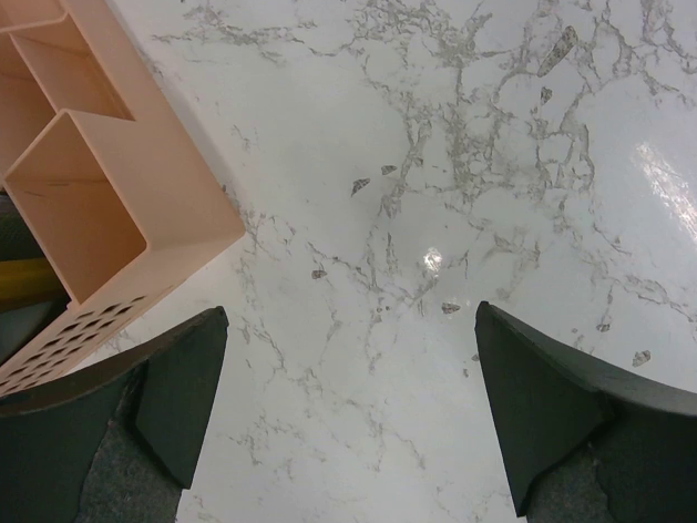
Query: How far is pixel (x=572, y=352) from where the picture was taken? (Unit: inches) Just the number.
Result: 4
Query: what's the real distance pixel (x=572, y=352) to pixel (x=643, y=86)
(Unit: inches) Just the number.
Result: 7
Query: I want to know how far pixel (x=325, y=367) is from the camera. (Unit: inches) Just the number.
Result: 11
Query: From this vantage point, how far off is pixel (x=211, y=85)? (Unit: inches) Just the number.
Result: 11
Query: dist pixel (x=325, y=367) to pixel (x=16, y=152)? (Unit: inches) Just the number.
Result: 9
